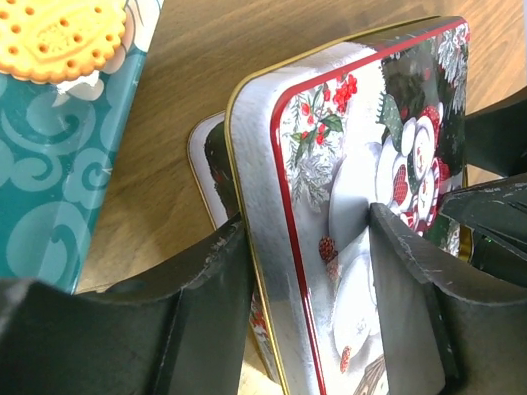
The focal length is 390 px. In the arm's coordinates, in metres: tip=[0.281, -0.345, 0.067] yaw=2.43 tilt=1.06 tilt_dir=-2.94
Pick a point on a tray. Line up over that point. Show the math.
Tray: pixel (44, 174)
Where the gripper would land: (312, 207)
Gap right in the picture ≈ -0.073 m
Gap up in the picture ≈ 0.016 m
Picture right, in the arm's axes = (cos(yaw), sin(yaw)) = (cos(2.43), sin(2.43)) = (-0.757, 0.653)
Picture up, in the arm's axes = (-sin(yaw), cos(yaw)) = (-0.653, -0.757)
Move = gap right * picture right + gap up * picture up = -0.073 * (-0.757, 0.653) + 0.016 * (-0.653, -0.757) = (0.045, -0.060) m
Target = tip + move = (0.281, -0.345) + (0.045, -0.060) = (0.326, -0.405) m
Length of the move = sqrt(0.045^2 + (-0.060)^2) = 0.075 m
Lined up already (within 0.02 m)? 0.075 >= 0.02, so no
